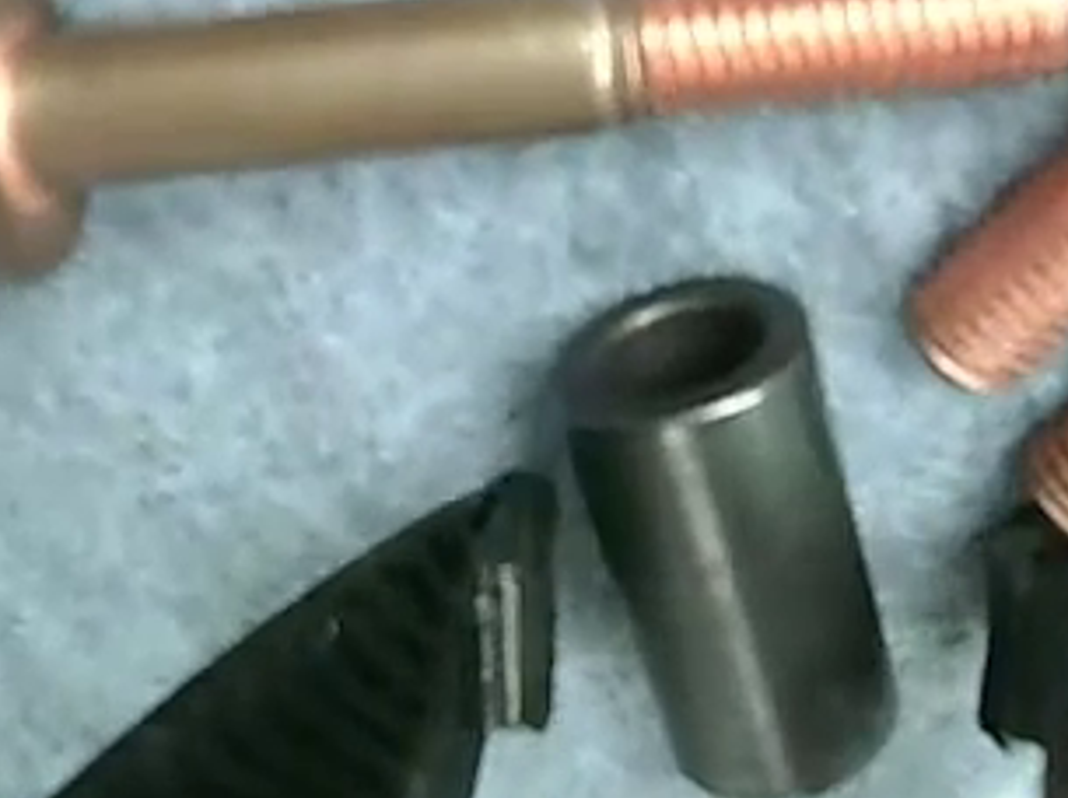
1. What's the 3D distance the copper bolt @ column 446, row 64 to the dark sleeve @ column 730, row 537? Give it in cm. Roughly is fine.
~4 cm
2. Compute the real length of the dark sleeve. Give it in cm. Roughly is fine.
~4 cm
